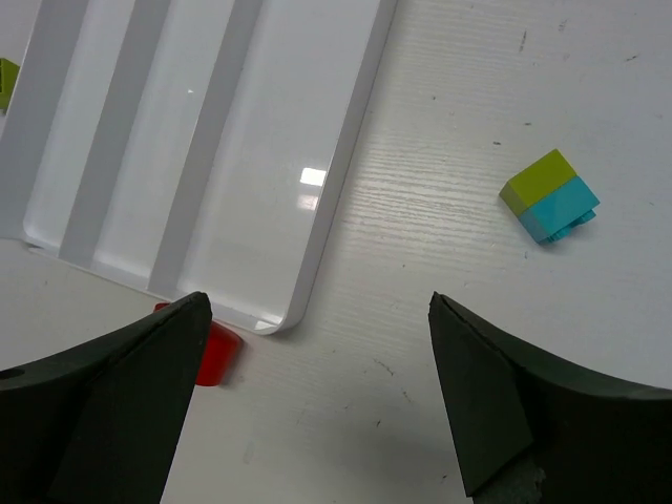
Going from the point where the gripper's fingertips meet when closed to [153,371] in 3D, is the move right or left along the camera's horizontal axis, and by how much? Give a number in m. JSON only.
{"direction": "left", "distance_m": 0.041}

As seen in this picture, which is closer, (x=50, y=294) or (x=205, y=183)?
(x=205, y=183)

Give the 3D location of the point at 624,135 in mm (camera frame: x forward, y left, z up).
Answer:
(245, -174, 74)

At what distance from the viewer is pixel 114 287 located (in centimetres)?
32.1

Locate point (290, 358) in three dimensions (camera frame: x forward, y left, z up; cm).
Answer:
(28.3, 3.2, -6.9)

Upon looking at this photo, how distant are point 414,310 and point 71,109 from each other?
323 mm

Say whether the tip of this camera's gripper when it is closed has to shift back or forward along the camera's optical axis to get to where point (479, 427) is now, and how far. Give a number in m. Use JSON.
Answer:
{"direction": "back", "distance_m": 0.048}

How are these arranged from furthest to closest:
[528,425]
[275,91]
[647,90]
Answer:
[275,91]
[647,90]
[528,425]

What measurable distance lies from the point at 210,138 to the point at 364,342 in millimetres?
182

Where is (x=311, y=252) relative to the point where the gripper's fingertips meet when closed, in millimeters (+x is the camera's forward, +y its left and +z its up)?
(115, 10, 20)

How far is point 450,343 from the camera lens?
0.125m

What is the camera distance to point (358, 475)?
0.875 ft

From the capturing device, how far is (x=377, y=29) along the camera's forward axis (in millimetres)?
278

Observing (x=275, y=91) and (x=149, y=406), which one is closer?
(x=149, y=406)

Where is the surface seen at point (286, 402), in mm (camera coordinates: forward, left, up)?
(282, 34, -99)

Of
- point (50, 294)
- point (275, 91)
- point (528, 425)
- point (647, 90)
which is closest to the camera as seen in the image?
point (528, 425)

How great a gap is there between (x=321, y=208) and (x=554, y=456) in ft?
0.692

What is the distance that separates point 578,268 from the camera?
246 millimetres

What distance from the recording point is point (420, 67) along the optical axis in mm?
277

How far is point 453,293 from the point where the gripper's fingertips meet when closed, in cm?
13.8

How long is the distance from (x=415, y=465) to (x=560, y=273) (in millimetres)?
150

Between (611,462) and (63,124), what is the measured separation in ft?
1.362

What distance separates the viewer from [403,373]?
265 millimetres

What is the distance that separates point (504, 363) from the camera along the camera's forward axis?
3.40 inches

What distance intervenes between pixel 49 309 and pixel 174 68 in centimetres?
22.0

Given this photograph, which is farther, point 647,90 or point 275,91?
point 275,91

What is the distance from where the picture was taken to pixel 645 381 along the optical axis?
234mm
